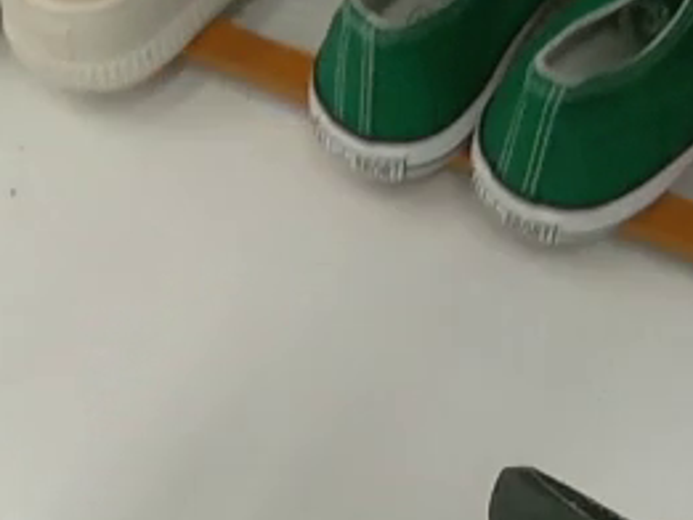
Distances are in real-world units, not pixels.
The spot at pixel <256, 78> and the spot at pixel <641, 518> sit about 9.2 inches from each other.
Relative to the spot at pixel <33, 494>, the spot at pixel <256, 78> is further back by 3.0 inches.
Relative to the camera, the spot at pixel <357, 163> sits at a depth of 16.2 inches.
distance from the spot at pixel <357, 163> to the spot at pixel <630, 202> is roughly 4.0 inches
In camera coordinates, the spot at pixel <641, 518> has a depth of 14.7 inches.
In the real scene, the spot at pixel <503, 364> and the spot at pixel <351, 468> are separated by 2.8 inches, point to point.
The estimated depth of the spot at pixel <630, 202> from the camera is 15.3 inches.
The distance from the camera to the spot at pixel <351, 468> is 15.0 inches.
